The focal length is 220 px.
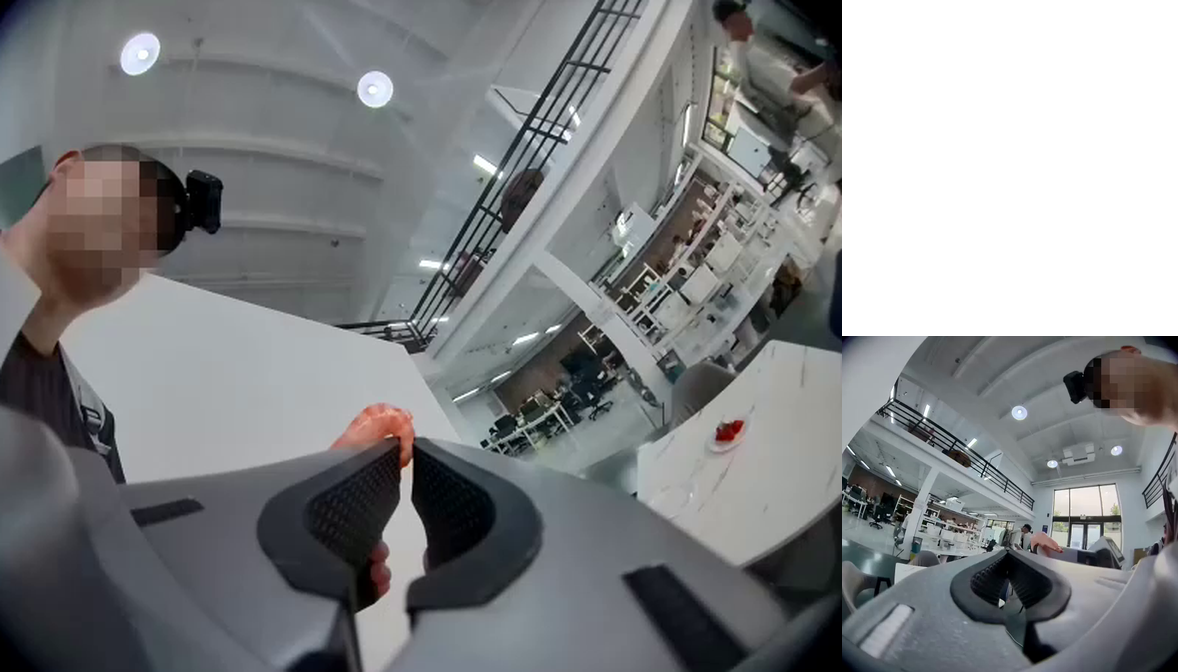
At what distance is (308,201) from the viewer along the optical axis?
12.094ft

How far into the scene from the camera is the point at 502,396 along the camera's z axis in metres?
7.419

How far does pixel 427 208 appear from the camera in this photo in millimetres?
4813

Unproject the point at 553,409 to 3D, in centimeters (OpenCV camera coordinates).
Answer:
(358.3, 197.8, 542.5)

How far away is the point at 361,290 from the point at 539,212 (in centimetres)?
470.0

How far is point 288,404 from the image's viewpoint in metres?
0.955

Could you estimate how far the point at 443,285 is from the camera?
4046mm

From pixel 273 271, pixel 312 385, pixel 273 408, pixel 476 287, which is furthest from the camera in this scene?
pixel 273 271

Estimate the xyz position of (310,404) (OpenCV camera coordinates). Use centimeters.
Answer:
(-55.0, 34.8, 102.1)

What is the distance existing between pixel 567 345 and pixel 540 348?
0.849 metres

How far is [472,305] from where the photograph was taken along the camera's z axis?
3.230m

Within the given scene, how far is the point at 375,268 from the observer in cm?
553.2

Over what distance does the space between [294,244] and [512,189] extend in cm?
428.0

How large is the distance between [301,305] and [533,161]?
5.825 meters

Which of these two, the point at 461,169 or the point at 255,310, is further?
the point at 461,169

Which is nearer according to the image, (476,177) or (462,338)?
(462,338)

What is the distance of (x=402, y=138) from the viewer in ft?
11.586

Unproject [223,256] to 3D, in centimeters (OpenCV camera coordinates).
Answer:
(-404.5, -162.7, 348.7)

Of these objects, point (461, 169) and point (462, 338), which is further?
point (461, 169)

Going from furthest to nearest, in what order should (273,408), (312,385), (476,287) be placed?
(476,287), (312,385), (273,408)

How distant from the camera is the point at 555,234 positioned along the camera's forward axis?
226.3 centimetres

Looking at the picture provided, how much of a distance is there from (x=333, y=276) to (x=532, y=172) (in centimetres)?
473.1

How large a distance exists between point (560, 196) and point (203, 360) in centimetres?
343.4
